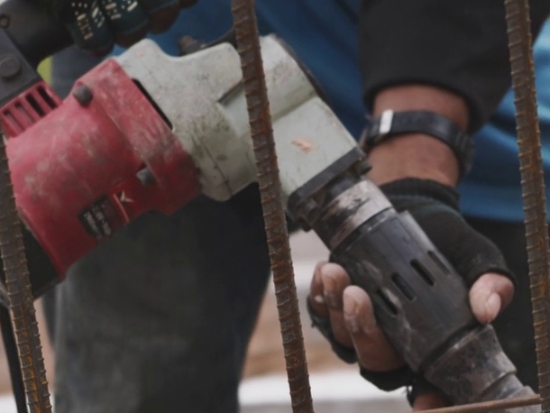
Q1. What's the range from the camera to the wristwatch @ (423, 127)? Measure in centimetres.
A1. About 128.7 centimetres

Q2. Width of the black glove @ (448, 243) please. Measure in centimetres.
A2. About 11.4 centimetres

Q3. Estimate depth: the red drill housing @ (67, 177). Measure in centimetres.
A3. About 117.4 centimetres

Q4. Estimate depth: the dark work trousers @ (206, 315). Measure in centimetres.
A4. About 154.6 centimetres

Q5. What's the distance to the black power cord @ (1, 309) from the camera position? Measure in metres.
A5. About 1.227 metres

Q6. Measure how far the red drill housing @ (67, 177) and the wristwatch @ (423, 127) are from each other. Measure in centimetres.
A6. About 27.6 centimetres

